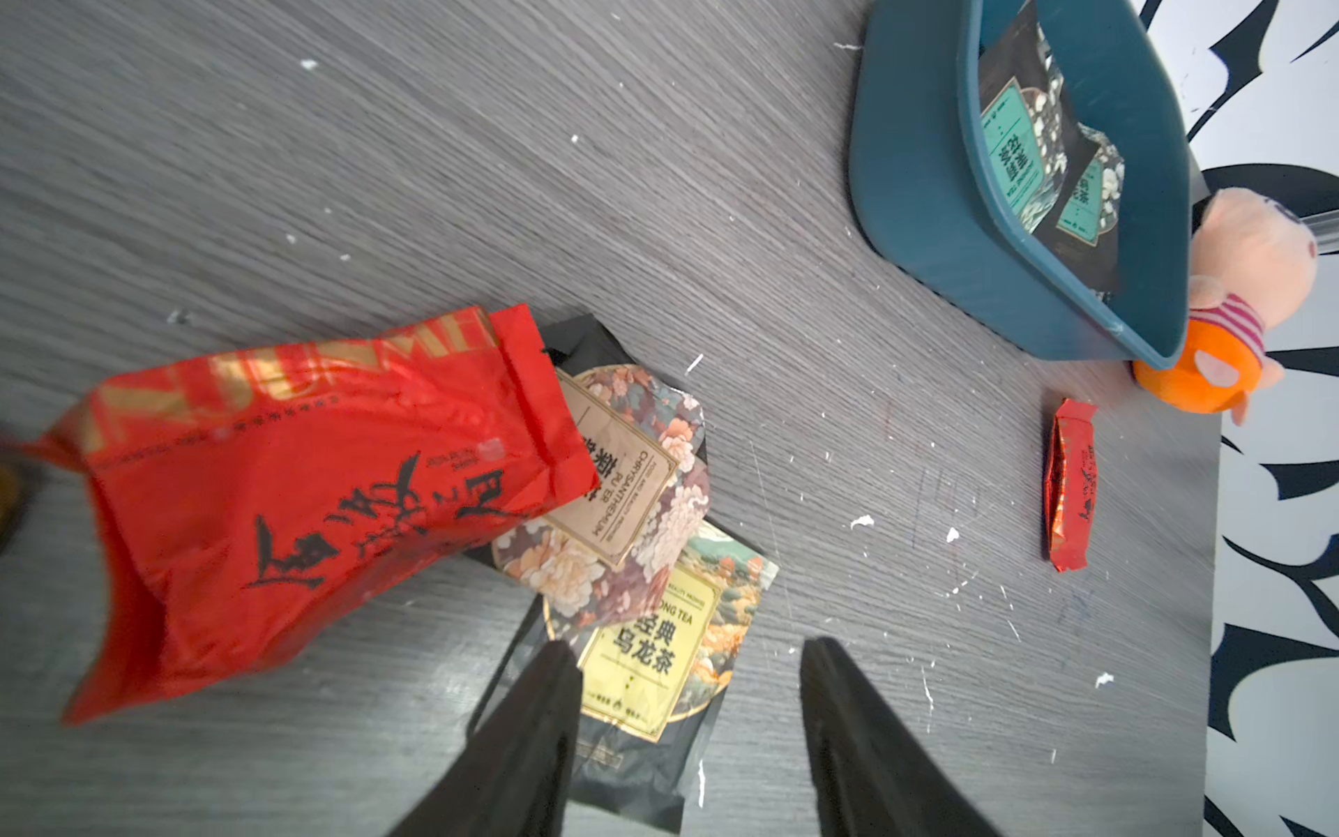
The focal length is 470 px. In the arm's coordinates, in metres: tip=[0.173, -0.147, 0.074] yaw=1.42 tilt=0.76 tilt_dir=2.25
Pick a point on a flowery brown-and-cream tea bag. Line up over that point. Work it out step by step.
Flowery brown-and-cream tea bag: at (597, 553)
Going straight down, the gripper lands at: (580, 596)
Gap right in the picture ≈ 0.006 m
Gap up in the picture ≈ 0.012 m
Picture right, in the arm's axes = (cos(yaw), sin(yaw)) = (cos(1.42), sin(1.42)) = (0.150, 0.989)
Picture up, in the arm's axes = (-sin(yaw), cos(yaw)) = (-0.989, 0.150)
Move = gap right × picture right + gap up × picture up = 0.006 × (0.150, 0.989) + 0.012 × (-0.989, 0.150) = (-0.011, 0.008) m
Target = tip + move = (0.173, -0.147) + (-0.011, 0.008) = (0.162, -0.139) m
Distance to move = √((-0.011)² + 0.008²) = 0.014 m
Lined up already (within 0.02 m)? 0.014 < 0.02, so yes
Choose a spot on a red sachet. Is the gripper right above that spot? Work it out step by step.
Red sachet: at (290, 472)
Going straight down, the gripper lands at: (580, 596)
Gap right in the picture ≈ -0.067 m
Gap up in the picture ≈ 0.038 m
Picture right, in the arm's axes = (cos(yaw), sin(yaw)) = (cos(1.42), sin(1.42)) = (0.150, 0.989)
Picture up, in the arm's axes = (-sin(yaw), cos(yaw)) = (-0.989, 0.150)
Move = gap right × picture right + gap up × picture up = -0.067 × (0.150, 0.989) + 0.038 × (-0.989, 0.150) = (-0.048, -0.061) m
Target = tip + move = (0.173, -0.147) + (-0.048, -0.061) = (0.125, -0.208) m
Distance to move = √((-0.048)² + (-0.061)²) = 0.078 m
Lined up (within 0.02 m)? 0.078 ≥ 0.02, so no
